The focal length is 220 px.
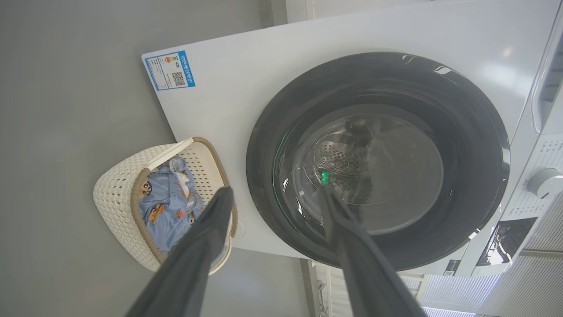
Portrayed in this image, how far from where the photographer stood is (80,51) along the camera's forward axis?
0.350 metres

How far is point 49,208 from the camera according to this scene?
0.313 metres

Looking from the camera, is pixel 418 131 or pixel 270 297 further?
pixel 270 297

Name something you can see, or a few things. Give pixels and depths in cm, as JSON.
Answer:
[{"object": "door", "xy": [272, 145], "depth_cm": 41.7}, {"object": "basket", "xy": [118, 198], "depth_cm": 33.8}]

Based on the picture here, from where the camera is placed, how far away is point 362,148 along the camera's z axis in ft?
1.486

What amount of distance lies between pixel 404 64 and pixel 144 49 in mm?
502

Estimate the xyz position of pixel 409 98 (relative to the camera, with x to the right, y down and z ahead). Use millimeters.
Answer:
(199, -84, 328)

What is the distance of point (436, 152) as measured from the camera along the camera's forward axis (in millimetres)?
385

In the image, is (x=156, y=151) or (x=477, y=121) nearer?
(x=477, y=121)

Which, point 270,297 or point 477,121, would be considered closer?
point 477,121

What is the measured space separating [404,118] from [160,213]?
0.476 m

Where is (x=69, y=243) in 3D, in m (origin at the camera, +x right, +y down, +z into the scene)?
(-0.334, 0.143, 0.336)

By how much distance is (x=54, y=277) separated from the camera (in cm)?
31.4

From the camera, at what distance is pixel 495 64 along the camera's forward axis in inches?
11.25

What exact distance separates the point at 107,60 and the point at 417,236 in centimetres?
69.1

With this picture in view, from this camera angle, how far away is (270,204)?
0.488 metres

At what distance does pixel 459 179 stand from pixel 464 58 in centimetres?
20.3

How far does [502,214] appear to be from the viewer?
1.280 feet
